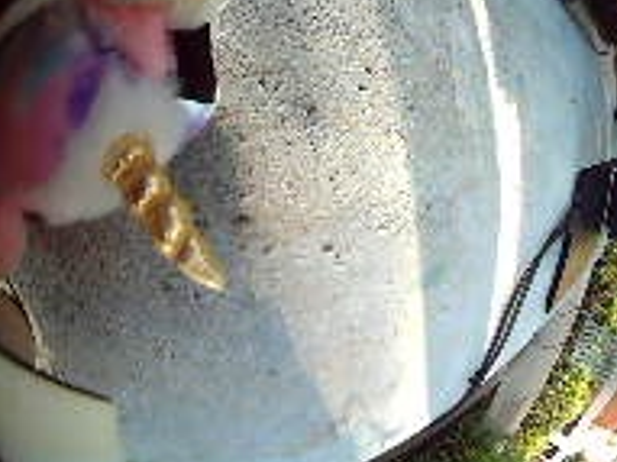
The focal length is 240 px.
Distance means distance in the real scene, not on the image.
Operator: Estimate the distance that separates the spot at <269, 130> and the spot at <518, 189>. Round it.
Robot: I get 8 in.
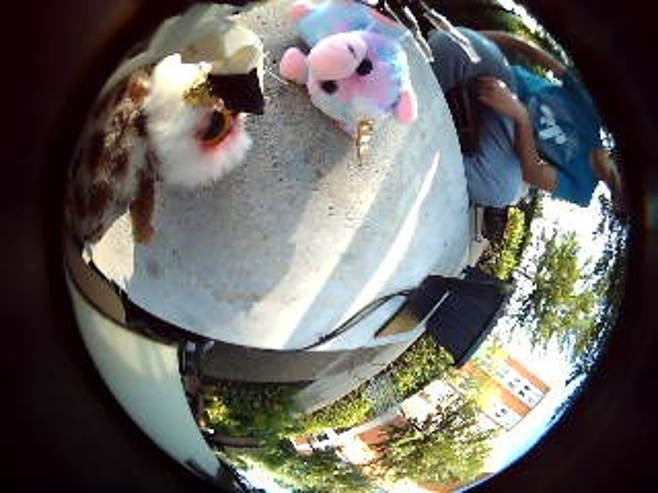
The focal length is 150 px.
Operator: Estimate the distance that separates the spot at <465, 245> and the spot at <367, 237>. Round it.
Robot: I get 24 in.
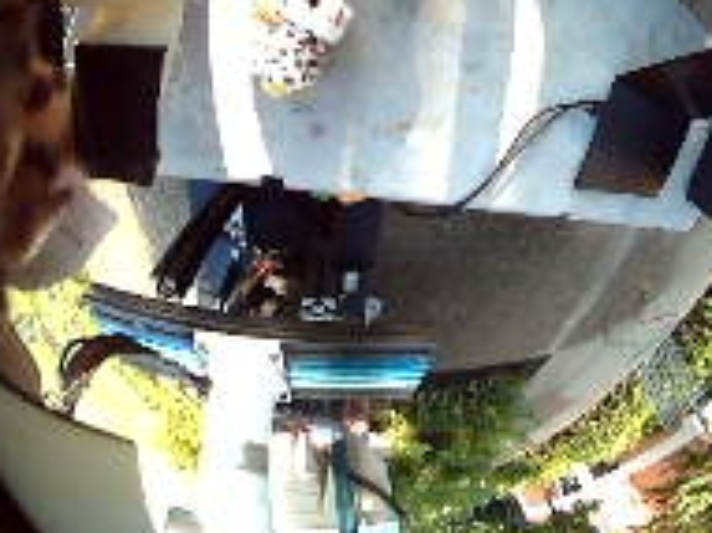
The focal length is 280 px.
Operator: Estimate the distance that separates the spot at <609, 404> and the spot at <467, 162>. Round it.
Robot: I get 212 in.
